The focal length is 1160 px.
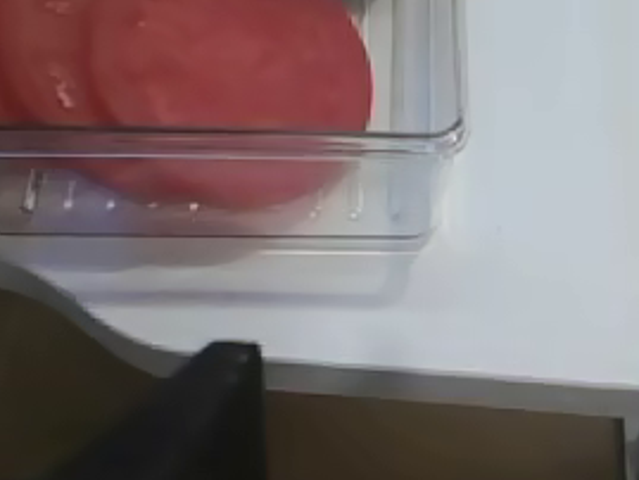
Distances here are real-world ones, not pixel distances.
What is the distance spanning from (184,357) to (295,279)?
35 mm

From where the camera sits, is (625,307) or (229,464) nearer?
(229,464)

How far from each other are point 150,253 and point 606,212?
0.125 meters

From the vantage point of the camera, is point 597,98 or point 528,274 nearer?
point 528,274

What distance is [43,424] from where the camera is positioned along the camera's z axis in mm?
1211

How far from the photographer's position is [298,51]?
32.6cm

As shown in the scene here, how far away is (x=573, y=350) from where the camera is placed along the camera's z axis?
29.5 centimetres

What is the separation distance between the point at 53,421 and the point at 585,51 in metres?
0.956

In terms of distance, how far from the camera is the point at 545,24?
1.169 ft

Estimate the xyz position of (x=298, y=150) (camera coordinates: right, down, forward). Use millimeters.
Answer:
(-5, -21, 277)

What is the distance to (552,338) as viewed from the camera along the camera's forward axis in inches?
11.70

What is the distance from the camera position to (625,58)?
34.8 centimetres

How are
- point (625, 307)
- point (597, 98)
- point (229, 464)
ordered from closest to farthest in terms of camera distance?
point (229, 464) → point (625, 307) → point (597, 98)

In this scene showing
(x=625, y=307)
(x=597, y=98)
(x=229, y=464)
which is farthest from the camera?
(x=597, y=98)

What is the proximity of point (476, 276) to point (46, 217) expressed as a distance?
11.3cm

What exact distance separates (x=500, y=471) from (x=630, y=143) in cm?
84.7

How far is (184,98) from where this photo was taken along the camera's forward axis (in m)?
0.300

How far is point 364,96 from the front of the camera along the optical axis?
1.081ft

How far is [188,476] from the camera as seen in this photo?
94 millimetres

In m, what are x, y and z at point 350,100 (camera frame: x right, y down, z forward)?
(0.009, -0.039, 0.326)

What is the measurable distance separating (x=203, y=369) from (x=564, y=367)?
196mm

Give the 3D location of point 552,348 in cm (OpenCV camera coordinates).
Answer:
(6.0, 2.8, 29.5)

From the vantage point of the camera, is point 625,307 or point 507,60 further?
point 507,60
